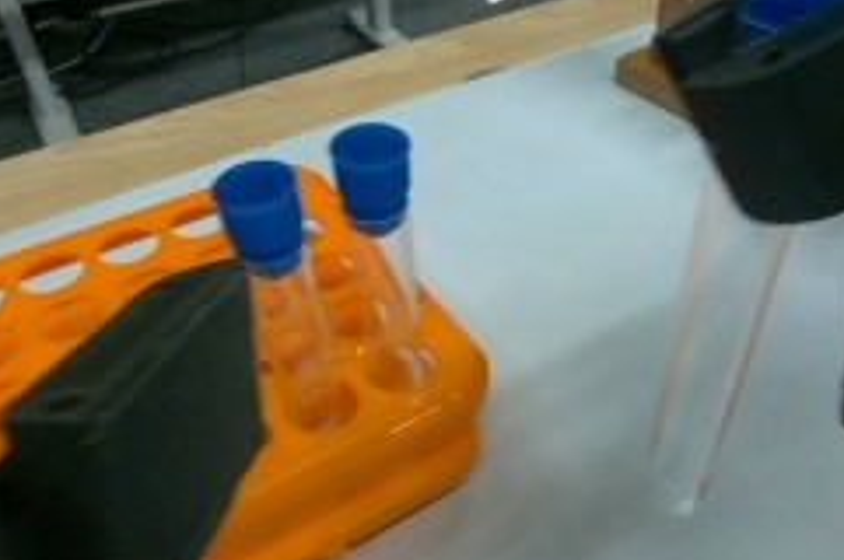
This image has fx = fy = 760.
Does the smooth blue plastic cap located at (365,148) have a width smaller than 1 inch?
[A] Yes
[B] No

A

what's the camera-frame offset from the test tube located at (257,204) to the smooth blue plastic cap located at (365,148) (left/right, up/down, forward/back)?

right: 0.7 inches, up: 0.5 inches, forward: 0.5 inches

